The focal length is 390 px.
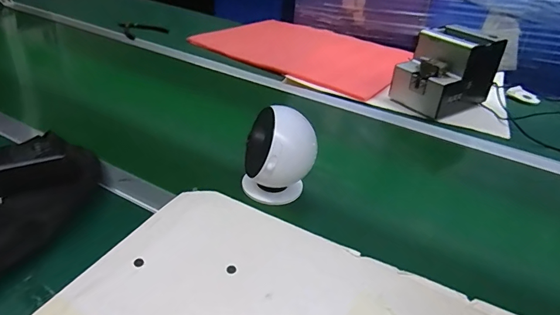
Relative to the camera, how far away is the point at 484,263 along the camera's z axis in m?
1.170

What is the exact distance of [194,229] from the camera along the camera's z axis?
475mm

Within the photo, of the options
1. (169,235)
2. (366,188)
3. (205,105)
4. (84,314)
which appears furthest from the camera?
(366,188)

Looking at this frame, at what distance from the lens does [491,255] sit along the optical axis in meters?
1.166

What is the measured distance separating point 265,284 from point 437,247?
3.127 feet

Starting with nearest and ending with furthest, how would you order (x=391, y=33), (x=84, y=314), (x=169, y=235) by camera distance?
(x=84, y=314)
(x=169, y=235)
(x=391, y=33)

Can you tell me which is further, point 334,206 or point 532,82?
point 334,206

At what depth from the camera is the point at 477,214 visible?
1167 millimetres

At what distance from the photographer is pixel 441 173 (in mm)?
1191

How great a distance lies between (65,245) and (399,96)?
2.245ft

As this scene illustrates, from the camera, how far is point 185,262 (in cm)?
43.8

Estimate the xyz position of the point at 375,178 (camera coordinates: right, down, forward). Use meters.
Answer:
(0.310, 0.068, 1.283)

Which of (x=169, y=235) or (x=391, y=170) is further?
(x=391, y=170)

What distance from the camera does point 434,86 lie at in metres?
0.772

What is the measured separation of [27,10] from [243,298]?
1279mm

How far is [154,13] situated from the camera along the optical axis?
4.591ft

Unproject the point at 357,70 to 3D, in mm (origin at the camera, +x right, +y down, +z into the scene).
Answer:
(198, -223, 1012)

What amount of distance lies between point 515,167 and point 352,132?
470 mm

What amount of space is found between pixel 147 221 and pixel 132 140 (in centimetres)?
45.0

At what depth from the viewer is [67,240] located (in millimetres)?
439

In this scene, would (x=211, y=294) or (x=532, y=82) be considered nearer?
(x=211, y=294)

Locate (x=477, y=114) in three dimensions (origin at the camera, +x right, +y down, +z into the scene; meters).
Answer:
(0.423, -0.092, 0.846)

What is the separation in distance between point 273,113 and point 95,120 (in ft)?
1.779
